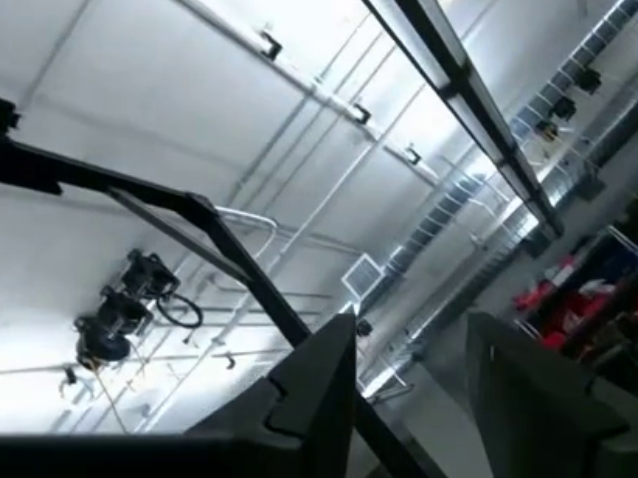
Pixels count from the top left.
Depth ordering question: pixel x=76, y=72 in front of pixel x=148, y=239 relative to the camera?
(1) Yes
(2) No
(1)

Between pixel x=253, y=64 and pixel x=481, y=289, what's closest to the camera?
(1) pixel x=481, y=289
(2) pixel x=253, y=64
(2)

For this image, determine the depth of pixel x=182, y=368.
(1) 1.09 metres
(2) 2.06 metres
(3) 3.88 metres
(4) 7.34 metres
(3)

